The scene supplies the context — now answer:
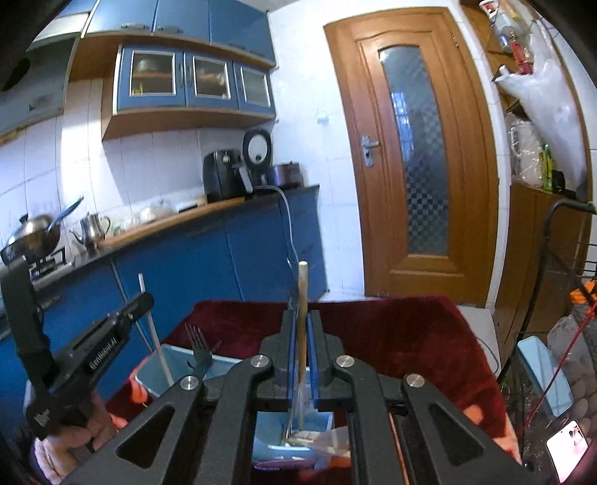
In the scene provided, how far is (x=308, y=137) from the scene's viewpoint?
53.13 inches

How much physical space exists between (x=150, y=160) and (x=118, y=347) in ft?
4.150

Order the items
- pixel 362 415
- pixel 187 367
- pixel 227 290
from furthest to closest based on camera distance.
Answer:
pixel 227 290, pixel 187 367, pixel 362 415

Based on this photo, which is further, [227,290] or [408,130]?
[408,130]

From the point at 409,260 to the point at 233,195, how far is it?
3.548 feet

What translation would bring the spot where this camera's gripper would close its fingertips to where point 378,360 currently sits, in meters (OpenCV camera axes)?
(0.113, 0.109, 0.163)

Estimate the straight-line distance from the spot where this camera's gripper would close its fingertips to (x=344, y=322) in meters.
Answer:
0.285

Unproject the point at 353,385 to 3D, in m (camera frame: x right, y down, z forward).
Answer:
(0.019, 0.045, 0.071)

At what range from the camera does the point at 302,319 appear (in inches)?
4.96

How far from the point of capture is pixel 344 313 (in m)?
0.419

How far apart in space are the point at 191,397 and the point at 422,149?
53.14 inches

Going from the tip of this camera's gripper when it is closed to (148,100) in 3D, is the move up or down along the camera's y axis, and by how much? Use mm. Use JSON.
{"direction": "up", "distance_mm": 730}

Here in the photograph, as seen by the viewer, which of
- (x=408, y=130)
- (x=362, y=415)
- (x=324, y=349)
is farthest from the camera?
(x=408, y=130)

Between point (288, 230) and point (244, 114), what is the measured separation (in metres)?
0.773

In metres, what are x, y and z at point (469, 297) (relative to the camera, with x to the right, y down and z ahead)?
(1.068, 0.242, 1.127)

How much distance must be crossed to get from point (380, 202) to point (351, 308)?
1003 mm

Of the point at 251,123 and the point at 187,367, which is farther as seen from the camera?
the point at 251,123

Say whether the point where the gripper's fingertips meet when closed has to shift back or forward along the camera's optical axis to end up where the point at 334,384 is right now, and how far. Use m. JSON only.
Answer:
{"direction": "back", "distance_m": 0.052}

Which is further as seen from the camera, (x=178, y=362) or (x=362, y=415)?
(x=178, y=362)

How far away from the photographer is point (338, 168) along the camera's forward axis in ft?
4.387

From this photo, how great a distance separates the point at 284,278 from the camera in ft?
4.096

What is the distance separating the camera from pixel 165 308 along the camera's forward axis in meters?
0.678

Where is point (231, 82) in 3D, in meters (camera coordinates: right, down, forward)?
(-0.397, -1.041, 1.008)

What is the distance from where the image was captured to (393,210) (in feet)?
4.043

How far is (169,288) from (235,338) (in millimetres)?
446

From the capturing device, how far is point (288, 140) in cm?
142.5

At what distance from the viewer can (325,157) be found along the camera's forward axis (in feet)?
4.416
